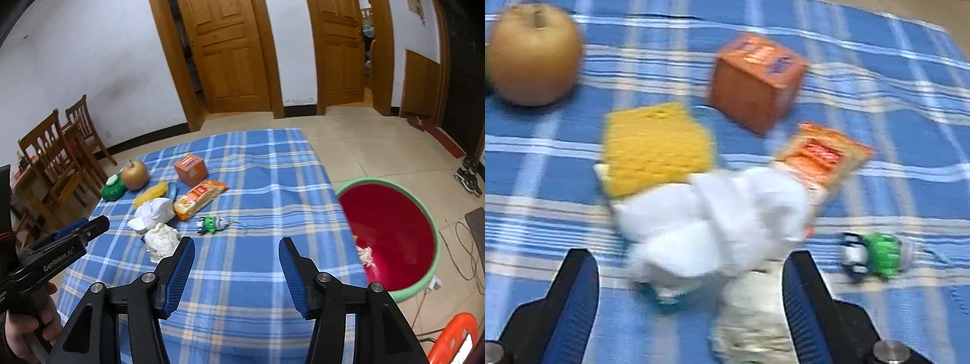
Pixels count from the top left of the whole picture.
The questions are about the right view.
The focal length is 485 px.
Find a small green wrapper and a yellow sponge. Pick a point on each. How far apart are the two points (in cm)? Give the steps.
Small green wrapper: at (879, 253), depth ≈ 24.5 cm
Yellow sponge: at (655, 149), depth ≈ 24.4 cm
Difference across the image ≈ 13.3 cm
Depth difference = 24.5 - 24.4 = 0.1 cm
Total distance = sqrt(difference across the image^2 + depth difference^2) = sqrt(13.3^2 + 0.1^2) = 13.3 cm
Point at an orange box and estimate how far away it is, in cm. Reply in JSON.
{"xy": [757, 82], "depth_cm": 29.7}
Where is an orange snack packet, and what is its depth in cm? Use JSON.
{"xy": [824, 161], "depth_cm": 28.2}
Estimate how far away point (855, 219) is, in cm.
27.9
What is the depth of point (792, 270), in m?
0.11
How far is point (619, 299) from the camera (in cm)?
22.7
